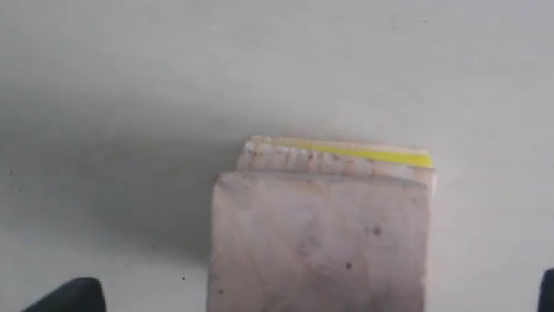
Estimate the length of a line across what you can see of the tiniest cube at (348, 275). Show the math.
Actual span ≈ 4.0 cm
Edge pixels: (209, 266), (428, 281)
Apparent span = √((428 − 209)² + (281 − 266)²) = 220 px
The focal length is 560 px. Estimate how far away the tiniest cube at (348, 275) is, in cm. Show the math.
Distance from the camera = focal length × actual span / apparent span = 560 × 4.0 / 220 = 10.2 cm
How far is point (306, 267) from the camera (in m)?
0.103
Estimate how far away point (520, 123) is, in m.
0.325
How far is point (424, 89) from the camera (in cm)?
33.0
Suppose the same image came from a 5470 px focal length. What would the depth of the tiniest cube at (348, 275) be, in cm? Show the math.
Distance from the camera = focal length × actual span / apparent span = 5470 × 4.0 / 220 = 99.5 cm
